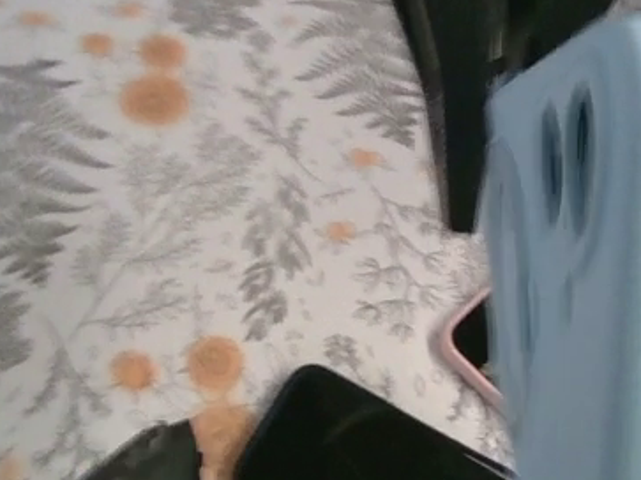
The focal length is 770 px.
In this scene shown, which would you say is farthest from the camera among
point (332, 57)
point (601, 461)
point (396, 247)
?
point (332, 57)

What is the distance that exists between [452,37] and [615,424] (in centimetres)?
8.9

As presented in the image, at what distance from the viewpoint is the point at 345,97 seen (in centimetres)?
50.1

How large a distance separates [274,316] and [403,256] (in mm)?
84

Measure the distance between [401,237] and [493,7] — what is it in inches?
12.37

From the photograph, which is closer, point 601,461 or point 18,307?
point 601,461

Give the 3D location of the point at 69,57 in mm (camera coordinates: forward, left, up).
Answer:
(483, 153, 113)

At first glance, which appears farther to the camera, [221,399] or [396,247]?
[396,247]

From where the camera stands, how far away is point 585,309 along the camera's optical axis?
79 mm

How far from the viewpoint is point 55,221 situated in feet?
1.390

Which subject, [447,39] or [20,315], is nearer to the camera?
[447,39]

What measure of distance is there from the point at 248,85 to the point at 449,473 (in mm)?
268

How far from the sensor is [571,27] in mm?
143

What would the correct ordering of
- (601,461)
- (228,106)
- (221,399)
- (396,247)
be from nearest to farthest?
(601,461) < (221,399) < (396,247) < (228,106)

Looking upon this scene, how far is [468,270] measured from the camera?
44.5cm

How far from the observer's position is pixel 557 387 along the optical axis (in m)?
0.088

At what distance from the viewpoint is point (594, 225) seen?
2.96 inches

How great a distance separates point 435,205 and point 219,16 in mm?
198

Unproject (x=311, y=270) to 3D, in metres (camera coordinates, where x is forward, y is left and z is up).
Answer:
(0.430, 0.004, -0.017)

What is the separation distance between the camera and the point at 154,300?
40.8cm

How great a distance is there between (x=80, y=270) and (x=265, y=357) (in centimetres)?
10.6

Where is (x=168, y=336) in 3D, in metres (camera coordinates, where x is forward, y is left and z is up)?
(0.399, 0.075, -0.048)

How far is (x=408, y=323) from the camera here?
0.422 metres
